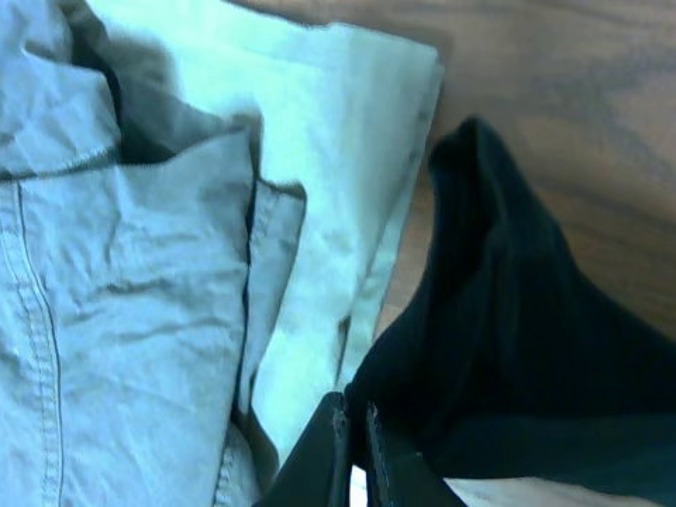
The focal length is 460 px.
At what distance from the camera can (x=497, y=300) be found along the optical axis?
189mm

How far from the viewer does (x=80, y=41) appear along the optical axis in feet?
0.764

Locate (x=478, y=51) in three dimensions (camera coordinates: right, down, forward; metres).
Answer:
(0.064, -0.092, 0.205)

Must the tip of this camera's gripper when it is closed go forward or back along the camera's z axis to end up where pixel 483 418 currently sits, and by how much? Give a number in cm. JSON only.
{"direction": "forward", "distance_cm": 8.9}

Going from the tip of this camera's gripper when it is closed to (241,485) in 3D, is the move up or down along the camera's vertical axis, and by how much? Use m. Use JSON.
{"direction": "down", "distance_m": 0.062}

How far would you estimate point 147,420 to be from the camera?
0.201 meters

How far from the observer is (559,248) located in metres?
0.192

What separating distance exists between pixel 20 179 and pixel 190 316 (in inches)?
3.63

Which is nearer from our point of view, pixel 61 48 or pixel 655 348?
pixel 655 348

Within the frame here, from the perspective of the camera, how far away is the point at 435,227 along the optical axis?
19.8 centimetres

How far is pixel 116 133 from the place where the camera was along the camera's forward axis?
0.642 feet

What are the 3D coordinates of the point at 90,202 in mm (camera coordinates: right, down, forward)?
(-104, -22, 197)

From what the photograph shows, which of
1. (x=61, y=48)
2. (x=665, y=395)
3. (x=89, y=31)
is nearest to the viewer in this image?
(x=665, y=395)

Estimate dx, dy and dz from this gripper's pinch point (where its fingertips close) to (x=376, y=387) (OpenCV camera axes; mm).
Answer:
(6, -1, 17)

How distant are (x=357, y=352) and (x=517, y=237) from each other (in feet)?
0.283

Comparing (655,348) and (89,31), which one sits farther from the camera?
(89,31)

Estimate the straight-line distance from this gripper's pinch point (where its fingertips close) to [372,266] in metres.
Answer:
0.111

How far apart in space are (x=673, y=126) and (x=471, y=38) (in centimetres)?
9.5

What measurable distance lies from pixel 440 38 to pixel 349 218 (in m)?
0.097

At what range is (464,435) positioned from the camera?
0.604 ft

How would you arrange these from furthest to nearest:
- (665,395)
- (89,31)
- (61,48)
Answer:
(89,31) → (61,48) → (665,395)

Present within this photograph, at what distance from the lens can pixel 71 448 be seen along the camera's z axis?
213 mm

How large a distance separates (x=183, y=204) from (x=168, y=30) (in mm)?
105

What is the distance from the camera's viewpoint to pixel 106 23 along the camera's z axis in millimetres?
238

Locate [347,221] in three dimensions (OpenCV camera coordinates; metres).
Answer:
(0.004, -0.013, 0.192)
